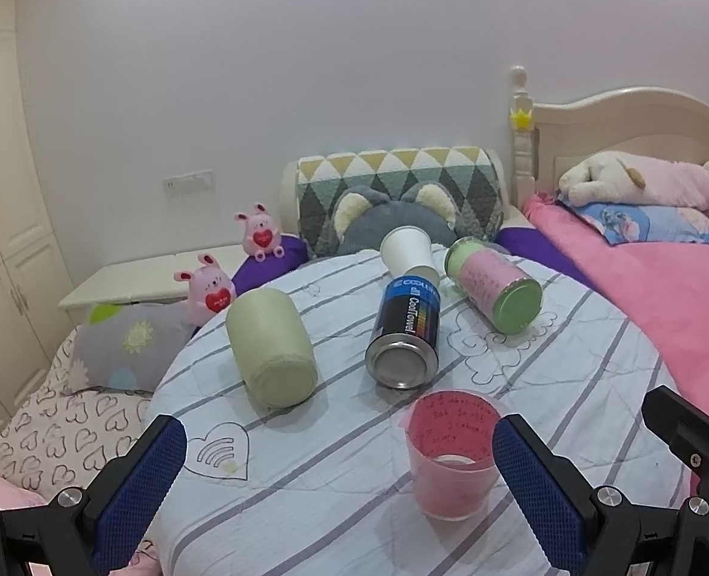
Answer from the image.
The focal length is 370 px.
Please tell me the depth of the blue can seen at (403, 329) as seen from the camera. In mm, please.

Around 306 mm

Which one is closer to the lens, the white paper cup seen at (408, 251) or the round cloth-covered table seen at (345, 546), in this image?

The round cloth-covered table

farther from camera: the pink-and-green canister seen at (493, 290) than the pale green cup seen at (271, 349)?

Yes

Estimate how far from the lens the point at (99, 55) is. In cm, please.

Around 106 cm

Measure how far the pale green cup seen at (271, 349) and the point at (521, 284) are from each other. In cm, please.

Around 25 cm

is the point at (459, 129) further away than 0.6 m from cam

Yes

